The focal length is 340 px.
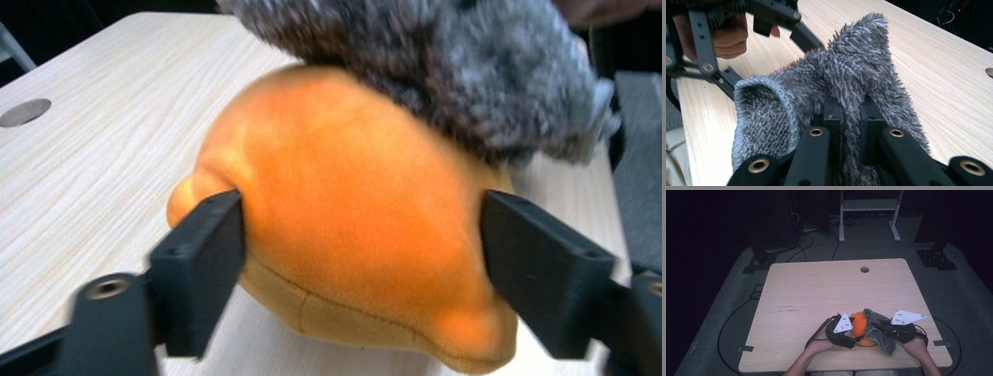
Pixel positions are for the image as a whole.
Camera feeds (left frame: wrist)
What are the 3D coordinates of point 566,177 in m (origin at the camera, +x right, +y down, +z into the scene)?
(0.151, -0.007, 0.214)

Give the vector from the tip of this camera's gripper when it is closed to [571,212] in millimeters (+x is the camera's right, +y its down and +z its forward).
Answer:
(132, 7, 84)

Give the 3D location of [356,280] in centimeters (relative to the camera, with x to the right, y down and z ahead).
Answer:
(0.6, 2.3, 8.5)

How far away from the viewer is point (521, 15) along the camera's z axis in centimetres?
9.0

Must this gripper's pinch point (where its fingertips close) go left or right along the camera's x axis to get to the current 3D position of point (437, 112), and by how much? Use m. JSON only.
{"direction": "right", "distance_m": 0.018}

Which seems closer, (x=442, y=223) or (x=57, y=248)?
(x=442, y=223)

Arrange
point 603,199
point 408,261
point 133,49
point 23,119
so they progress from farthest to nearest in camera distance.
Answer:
point 133,49
point 23,119
point 603,199
point 408,261

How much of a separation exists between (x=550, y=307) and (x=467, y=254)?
2.1 centimetres

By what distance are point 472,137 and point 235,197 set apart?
0.064 meters

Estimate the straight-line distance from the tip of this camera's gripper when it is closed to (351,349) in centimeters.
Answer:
8.4

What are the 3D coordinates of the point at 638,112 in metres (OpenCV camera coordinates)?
(1.042, -0.259, 1.143)

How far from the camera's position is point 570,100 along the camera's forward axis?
95mm

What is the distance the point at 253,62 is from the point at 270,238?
31.8 cm

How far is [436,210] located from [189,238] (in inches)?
2.25

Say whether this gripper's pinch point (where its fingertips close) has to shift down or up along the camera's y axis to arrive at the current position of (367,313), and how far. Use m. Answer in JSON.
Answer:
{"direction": "down", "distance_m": 0.025}

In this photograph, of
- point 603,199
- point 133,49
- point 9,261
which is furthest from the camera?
point 133,49

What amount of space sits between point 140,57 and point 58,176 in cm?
19.6

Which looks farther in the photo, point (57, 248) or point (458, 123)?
point (57, 248)

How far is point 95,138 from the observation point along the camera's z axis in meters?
0.304

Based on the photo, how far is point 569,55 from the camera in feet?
0.303

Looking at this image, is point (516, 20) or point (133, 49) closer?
point (516, 20)

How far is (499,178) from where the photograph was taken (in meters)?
0.098

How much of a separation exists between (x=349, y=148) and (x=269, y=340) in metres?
0.125

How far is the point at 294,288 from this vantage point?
0.305 ft

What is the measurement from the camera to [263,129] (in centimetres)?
9.2

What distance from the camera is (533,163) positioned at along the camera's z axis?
22.5 centimetres

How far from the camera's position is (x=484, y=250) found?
90 millimetres
